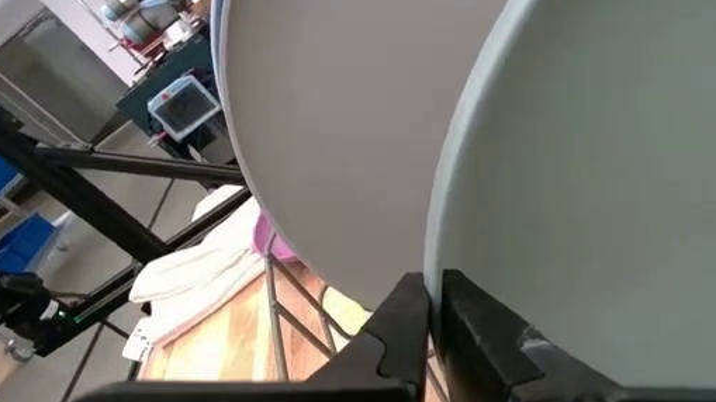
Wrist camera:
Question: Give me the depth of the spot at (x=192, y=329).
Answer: 52.9 centimetres

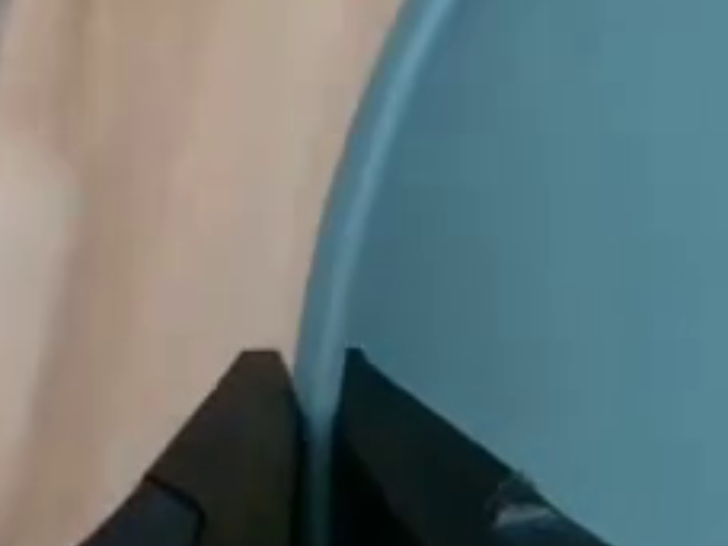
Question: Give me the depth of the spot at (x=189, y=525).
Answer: 6.6 centimetres

